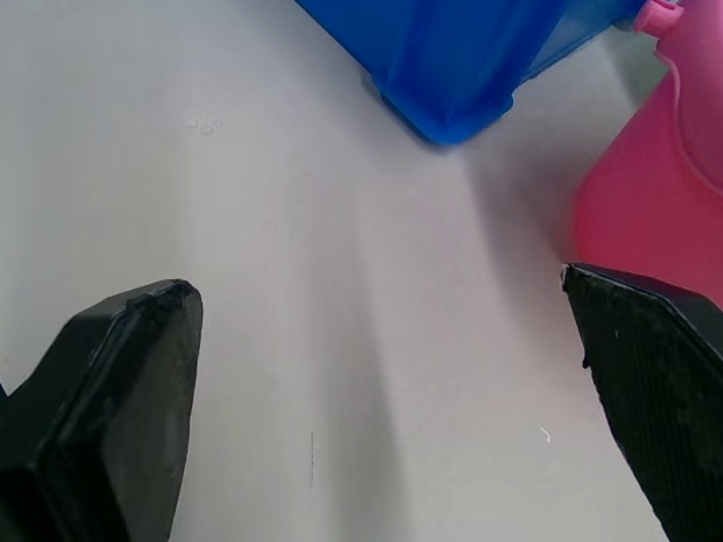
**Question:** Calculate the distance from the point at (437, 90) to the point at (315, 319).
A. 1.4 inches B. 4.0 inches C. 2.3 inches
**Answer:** B

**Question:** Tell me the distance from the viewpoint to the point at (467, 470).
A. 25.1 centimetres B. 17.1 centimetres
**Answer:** B

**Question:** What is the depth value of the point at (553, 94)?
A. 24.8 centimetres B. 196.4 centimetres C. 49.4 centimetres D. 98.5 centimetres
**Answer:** A

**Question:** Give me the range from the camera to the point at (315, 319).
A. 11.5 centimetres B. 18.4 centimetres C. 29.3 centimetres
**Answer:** B

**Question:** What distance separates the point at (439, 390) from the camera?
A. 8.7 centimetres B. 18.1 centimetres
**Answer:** B

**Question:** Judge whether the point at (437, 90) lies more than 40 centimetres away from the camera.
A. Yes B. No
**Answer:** B

